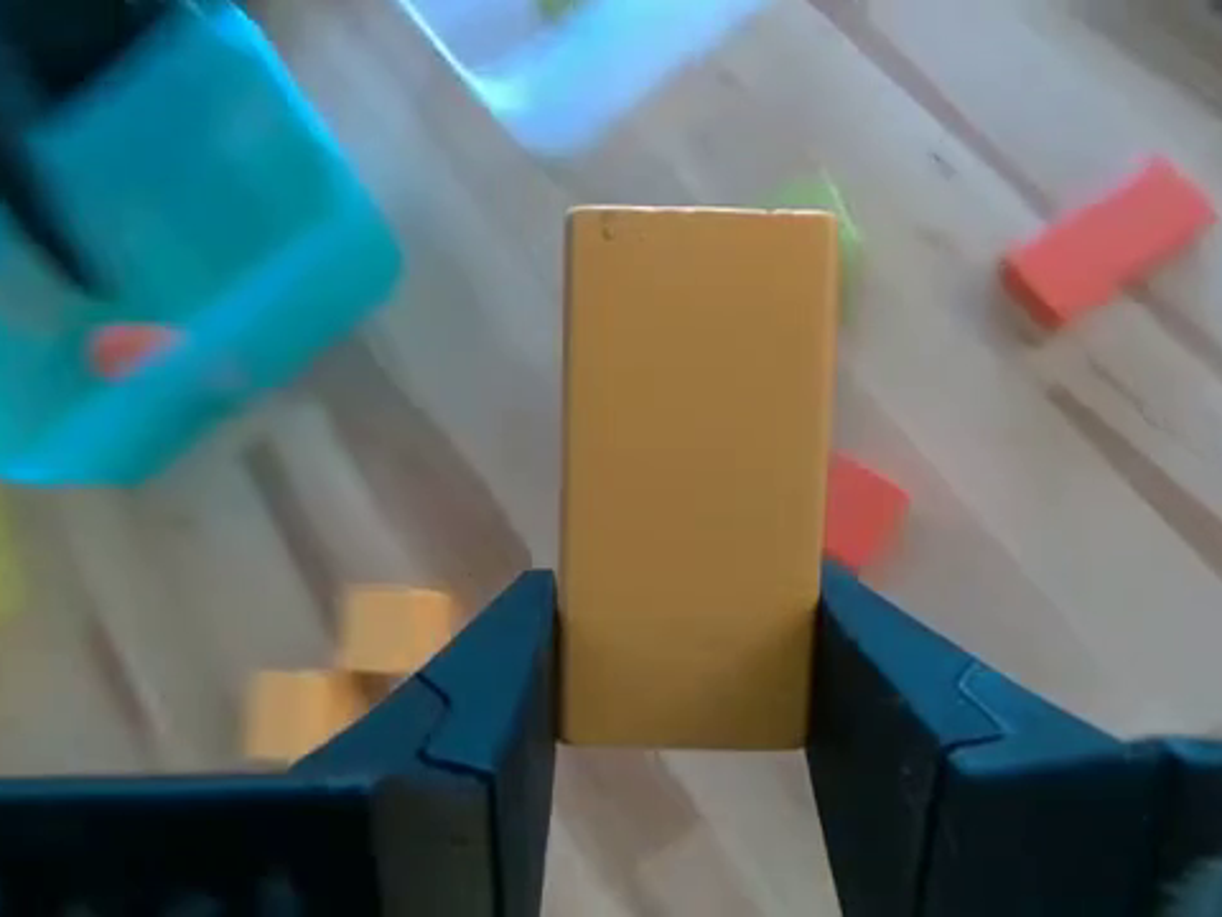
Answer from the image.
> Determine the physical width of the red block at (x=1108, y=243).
3.0 cm
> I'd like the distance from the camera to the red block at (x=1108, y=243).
27.4 cm
